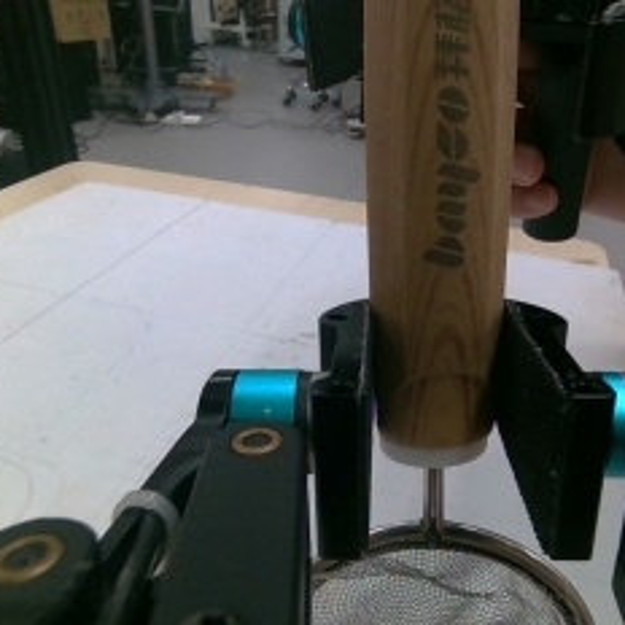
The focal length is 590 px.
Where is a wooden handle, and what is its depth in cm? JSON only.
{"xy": [432, 381], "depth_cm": 8.7}
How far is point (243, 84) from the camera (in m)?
4.140
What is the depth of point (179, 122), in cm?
322.5
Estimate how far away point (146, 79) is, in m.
3.363
